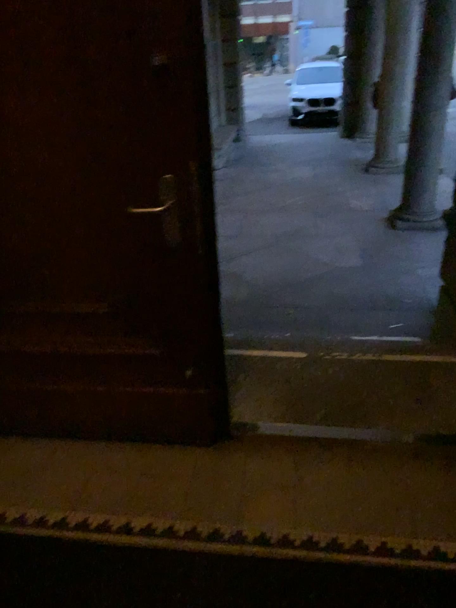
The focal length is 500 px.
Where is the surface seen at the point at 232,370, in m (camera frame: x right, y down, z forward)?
(0.03, 0.37, 2.54)

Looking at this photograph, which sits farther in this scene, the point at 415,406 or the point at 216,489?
the point at 415,406

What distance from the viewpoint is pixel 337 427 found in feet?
6.90

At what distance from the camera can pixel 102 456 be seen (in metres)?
2.08

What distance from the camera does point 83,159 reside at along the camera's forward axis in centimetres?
162

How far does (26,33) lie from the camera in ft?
4.87

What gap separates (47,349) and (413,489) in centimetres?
149

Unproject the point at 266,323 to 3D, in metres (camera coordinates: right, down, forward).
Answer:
(0.35, 0.23, 4.52)

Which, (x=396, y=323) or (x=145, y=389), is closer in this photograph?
(x=145, y=389)

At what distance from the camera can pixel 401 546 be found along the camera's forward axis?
164 cm

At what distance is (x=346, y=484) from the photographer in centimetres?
188

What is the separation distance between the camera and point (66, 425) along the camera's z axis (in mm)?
2143

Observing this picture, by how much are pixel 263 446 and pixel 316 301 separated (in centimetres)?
284

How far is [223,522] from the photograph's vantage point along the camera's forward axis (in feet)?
5.77

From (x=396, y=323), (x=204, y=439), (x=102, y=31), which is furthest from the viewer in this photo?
(x=396, y=323)

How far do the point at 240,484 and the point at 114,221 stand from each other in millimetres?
1084

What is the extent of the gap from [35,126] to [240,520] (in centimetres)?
149

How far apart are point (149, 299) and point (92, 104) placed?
2.22 ft

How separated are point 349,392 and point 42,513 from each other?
137 cm

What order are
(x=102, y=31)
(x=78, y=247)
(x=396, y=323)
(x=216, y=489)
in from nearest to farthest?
1. (x=102, y=31)
2. (x=78, y=247)
3. (x=216, y=489)
4. (x=396, y=323)

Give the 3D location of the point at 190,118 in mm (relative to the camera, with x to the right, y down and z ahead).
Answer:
(-112, -543, 1530)

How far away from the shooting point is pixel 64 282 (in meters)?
1.86
